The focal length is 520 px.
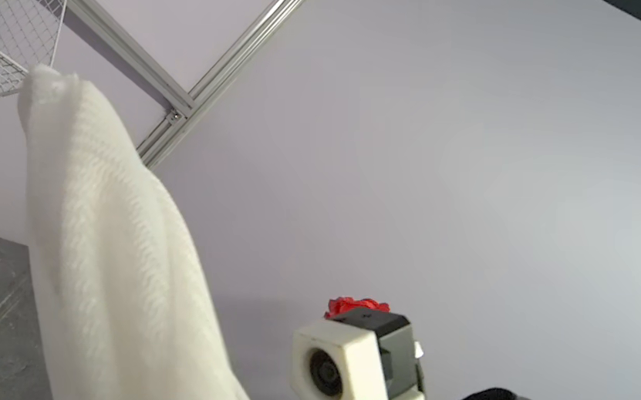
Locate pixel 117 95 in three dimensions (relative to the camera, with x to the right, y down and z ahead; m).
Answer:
(-0.339, -0.164, 0.816)

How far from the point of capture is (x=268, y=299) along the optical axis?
85.8 cm

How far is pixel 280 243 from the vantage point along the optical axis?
2.872 feet

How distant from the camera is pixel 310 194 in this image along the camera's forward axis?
88.8 cm

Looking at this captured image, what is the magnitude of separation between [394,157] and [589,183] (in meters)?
0.25

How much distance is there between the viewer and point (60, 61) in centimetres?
68.1

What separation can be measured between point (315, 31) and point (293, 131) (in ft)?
0.60

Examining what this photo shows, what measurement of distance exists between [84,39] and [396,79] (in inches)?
19.85

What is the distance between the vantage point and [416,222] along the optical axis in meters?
0.85

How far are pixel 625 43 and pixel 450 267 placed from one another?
0.39 m

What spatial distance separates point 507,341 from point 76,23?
0.72 m

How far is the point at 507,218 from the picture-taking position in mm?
829

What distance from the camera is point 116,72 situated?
782 mm

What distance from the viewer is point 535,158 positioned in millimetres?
842

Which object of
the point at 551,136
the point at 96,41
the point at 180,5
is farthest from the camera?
the point at 551,136

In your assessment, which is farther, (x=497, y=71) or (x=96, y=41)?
(x=497, y=71)

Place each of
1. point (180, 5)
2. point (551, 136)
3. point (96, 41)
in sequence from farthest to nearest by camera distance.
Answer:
point (551, 136) > point (180, 5) > point (96, 41)

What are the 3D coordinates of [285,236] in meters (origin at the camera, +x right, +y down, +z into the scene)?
(-0.065, 0.056, 0.878)

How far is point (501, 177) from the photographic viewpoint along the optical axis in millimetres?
844

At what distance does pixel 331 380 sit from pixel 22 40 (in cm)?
59.8

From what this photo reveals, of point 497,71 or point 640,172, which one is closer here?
point 640,172

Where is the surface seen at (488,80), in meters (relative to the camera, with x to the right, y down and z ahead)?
(0.244, -0.174, 0.882)
